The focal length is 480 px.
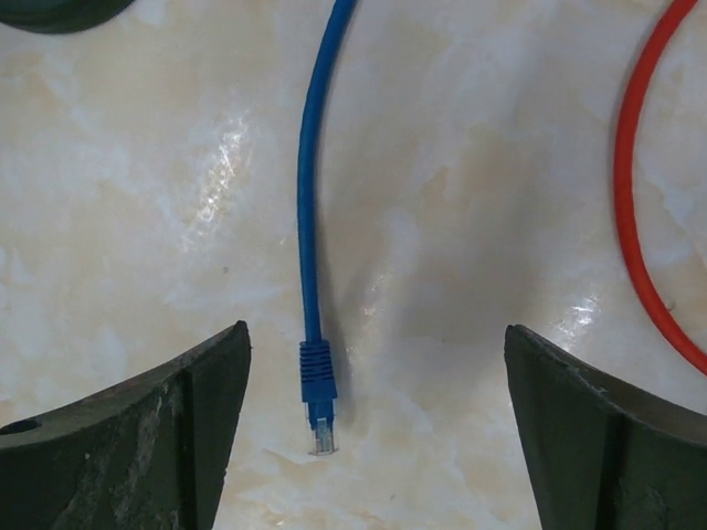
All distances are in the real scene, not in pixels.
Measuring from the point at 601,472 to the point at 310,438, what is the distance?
0.141 metres

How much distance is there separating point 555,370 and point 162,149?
16.2 centimetres

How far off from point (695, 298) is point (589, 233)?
0.044 m

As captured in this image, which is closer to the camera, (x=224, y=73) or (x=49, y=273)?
(x=224, y=73)

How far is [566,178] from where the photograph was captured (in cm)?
16.0

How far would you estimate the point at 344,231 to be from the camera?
0.593 feet

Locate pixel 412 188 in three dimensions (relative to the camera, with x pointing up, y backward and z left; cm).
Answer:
(2.8, -17.2, -2.2)

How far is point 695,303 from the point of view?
15.8cm

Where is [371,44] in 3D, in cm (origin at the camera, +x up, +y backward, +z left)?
(7.7, -16.6, -0.7)

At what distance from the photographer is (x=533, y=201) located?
16.4 centimetres

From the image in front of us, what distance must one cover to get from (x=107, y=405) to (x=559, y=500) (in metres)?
0.092

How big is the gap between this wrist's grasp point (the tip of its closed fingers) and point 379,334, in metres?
0.037

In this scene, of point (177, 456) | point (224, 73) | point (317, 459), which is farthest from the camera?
point (317, 459)

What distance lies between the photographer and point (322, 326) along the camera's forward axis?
19.0 cm

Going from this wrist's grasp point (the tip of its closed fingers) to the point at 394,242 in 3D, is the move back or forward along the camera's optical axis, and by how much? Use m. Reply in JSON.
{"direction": "forward", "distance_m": 0.029}

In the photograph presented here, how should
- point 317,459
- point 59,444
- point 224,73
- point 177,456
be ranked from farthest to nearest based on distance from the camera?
point 317,459
point 224,73
point 177,456
point 59,444

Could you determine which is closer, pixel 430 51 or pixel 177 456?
pixel 177 456

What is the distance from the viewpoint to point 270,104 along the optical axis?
6.99 inches

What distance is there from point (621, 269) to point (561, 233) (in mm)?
25

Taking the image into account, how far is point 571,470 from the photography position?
0.092 m

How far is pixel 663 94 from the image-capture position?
14.8 centimetres

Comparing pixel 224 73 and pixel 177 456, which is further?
pixel 224 73

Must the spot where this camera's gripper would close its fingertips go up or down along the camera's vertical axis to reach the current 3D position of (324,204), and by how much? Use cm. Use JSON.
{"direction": "up", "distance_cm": 4.4}

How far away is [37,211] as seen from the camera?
0.681 ft

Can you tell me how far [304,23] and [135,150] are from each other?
0.270ft

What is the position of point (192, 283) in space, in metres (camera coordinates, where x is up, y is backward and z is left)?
(-0.007, -0.199, 0.065)

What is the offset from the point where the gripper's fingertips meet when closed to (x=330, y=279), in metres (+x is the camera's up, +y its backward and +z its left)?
(0.016, -0.037, 0.016)
